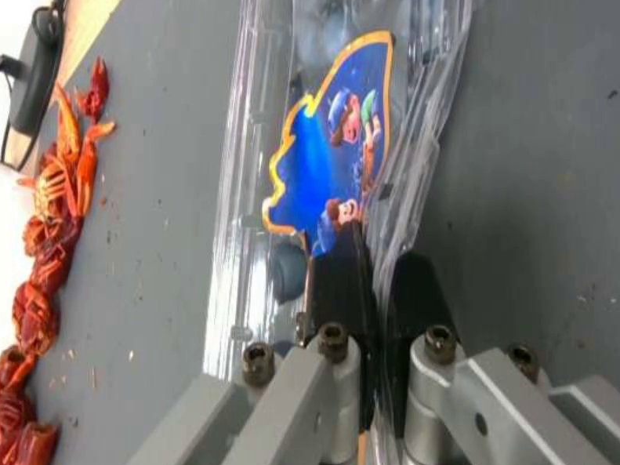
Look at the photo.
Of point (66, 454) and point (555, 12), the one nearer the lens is point (555, 12).
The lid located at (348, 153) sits 13.7 cm from the camera.
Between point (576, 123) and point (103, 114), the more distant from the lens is point (103, 114).
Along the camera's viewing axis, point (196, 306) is 21.7 cm out.
